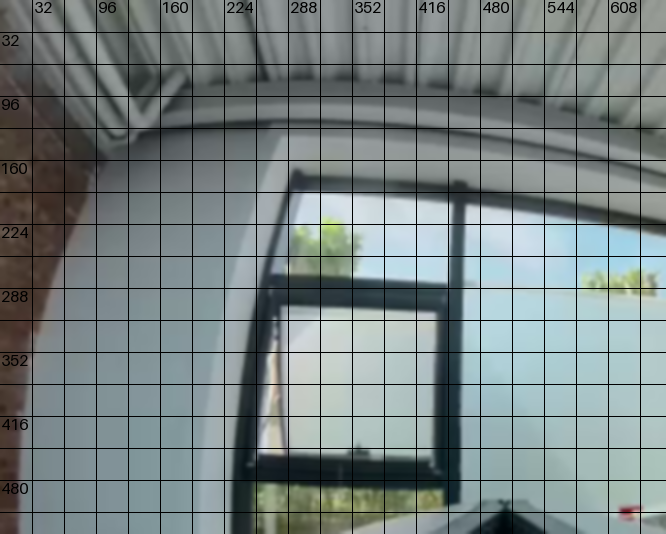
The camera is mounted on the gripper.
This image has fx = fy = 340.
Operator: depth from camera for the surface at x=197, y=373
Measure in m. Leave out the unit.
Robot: 1.4
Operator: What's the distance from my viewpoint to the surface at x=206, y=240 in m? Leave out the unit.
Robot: 1.7
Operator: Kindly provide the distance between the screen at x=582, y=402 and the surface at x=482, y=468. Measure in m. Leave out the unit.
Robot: 0.6
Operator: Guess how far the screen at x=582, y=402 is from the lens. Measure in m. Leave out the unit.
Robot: 1.3
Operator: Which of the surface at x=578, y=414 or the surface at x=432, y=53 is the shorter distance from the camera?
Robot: surface at x=578, y=414
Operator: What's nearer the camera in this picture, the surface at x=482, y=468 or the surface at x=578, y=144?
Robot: surface at x=482, y=468
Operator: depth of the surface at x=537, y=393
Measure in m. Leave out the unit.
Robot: 1.3
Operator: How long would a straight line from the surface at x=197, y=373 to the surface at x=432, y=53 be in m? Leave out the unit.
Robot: 1.8
